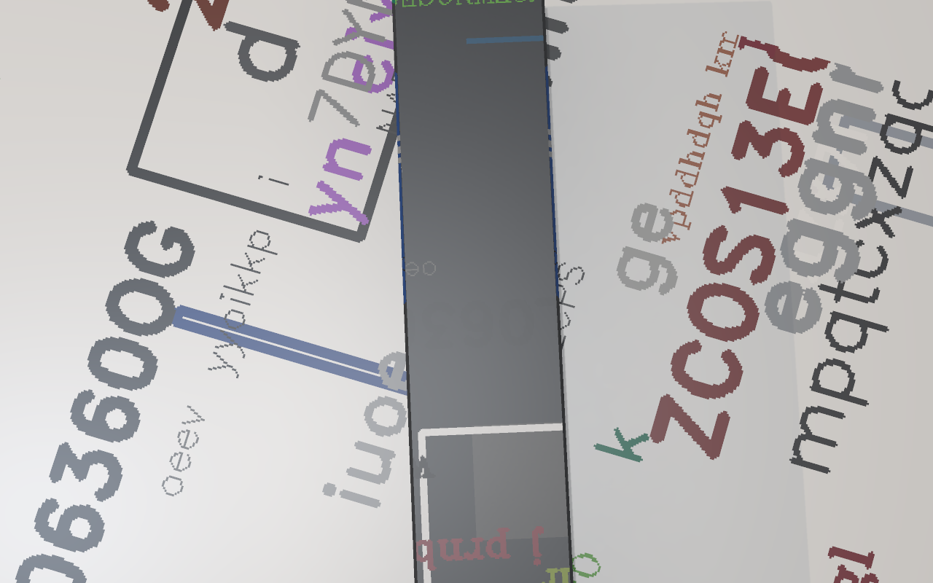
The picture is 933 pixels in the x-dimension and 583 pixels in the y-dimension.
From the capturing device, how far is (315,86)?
719 millimetres

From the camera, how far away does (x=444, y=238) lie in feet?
2.187

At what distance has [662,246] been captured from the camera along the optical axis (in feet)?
2.332

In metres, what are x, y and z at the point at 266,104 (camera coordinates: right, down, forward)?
(-0.054, -0.051, 0.718)

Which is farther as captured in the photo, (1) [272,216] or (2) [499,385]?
(1) [272,216]

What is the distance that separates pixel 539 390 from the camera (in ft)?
2.164

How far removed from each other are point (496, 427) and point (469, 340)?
23 mm

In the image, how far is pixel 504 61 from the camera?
0.675 m

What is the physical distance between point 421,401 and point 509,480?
0.030m

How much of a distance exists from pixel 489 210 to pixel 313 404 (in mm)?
77

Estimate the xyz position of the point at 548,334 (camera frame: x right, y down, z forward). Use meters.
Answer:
(0.021, 0.011, 0.662)

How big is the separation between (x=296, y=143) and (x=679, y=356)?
0.119 meters

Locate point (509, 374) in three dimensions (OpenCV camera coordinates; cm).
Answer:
(1.1, 2.1, 66.0)

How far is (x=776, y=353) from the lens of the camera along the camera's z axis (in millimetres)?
705

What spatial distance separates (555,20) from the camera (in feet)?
2.369

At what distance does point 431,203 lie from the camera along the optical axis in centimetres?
66.8

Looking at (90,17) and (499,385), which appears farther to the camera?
(90,17)

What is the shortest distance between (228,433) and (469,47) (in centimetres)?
12.2

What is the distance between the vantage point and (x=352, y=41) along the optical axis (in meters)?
0.721

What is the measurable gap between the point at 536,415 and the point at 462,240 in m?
0.048
